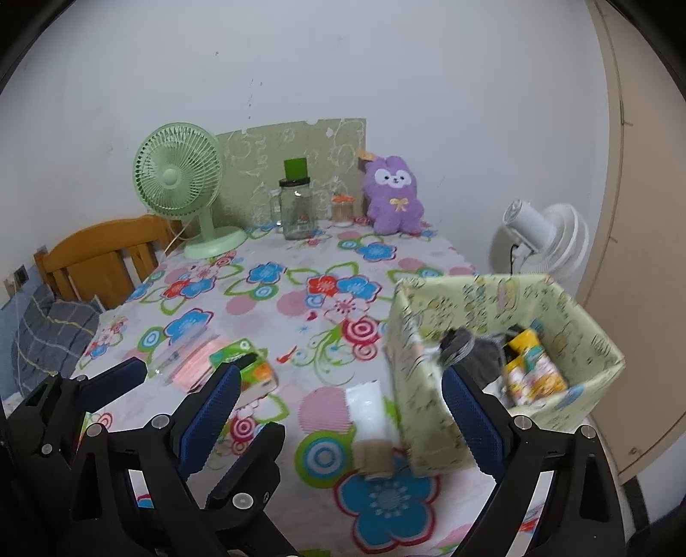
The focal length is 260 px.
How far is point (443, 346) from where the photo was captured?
215 mm

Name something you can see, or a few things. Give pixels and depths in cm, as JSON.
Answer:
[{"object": "yellow pack", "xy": [532, 364], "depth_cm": 18.9}, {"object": "box", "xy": [422, 414], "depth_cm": 14.6}]

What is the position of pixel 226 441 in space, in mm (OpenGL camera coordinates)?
(-110, -142, -208)

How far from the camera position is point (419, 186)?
0.69 m

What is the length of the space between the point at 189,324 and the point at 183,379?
120 mm

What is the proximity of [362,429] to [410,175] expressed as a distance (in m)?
0.60

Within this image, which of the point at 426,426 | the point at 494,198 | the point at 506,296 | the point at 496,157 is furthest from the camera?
the point at 494,198

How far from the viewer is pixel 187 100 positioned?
0.49 metres

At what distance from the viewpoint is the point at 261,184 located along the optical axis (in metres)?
0.66

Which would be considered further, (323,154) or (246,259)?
(323,154)

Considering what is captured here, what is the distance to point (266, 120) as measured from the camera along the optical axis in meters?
0.57

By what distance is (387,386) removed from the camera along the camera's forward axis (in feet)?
0.86

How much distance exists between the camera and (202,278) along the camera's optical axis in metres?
0.48

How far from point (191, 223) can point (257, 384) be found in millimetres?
663

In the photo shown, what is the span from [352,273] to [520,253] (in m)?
0.55

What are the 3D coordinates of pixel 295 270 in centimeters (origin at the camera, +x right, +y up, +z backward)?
(-8.3, 4.2, -48.1)

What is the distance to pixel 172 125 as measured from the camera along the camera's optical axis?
0.37 meters
